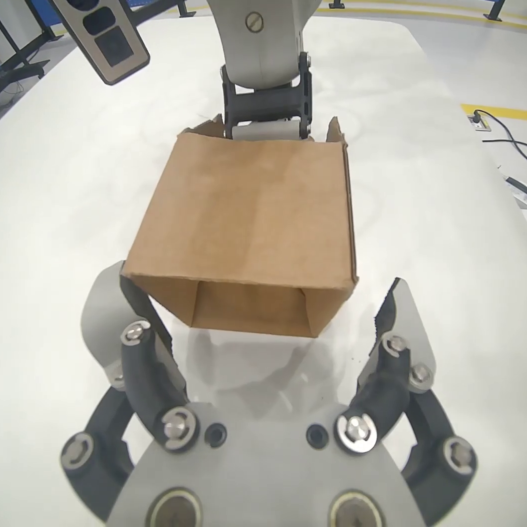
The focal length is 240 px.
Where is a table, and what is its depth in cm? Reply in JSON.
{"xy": [38, 210], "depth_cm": 20.5}
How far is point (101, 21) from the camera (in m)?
0.116
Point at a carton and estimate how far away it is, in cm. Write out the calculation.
Pixel: (248, 219)
Endpoints: (140, 225), (352, 242)
Size in the image = √((352 − 140)² + (242 − 225)²) = 213 px
True size ≈ 8.5 cm
Depth = focal length × true size / size in the image = 240 × 8.5 / 213 = 9.6 cm
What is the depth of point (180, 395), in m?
0.070
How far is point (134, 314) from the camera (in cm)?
8.3
